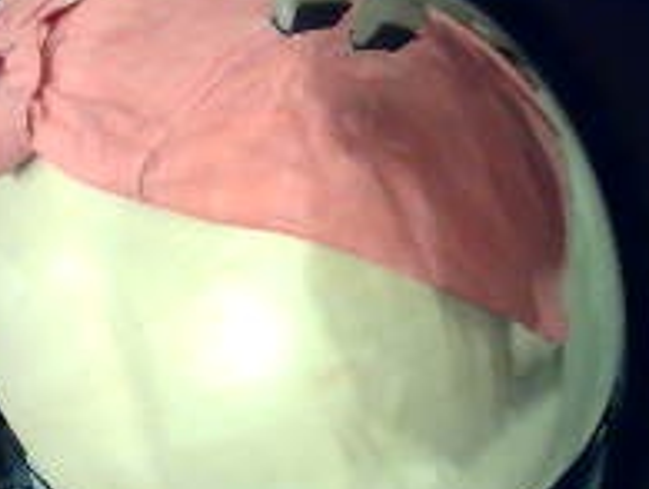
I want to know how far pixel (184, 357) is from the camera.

9.5 centimeters

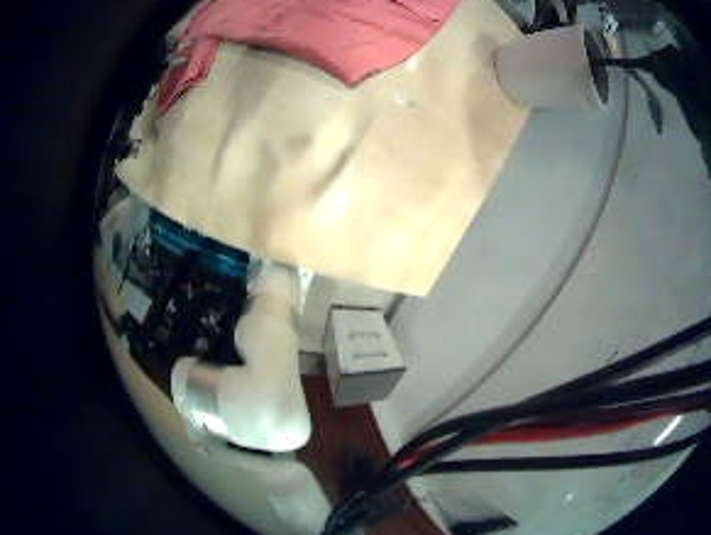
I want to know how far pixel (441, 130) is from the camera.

24.7 centimeters

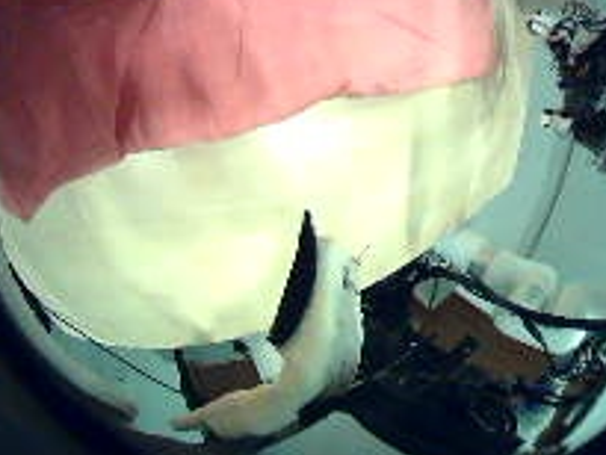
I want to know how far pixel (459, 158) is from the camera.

33.9 centimeters

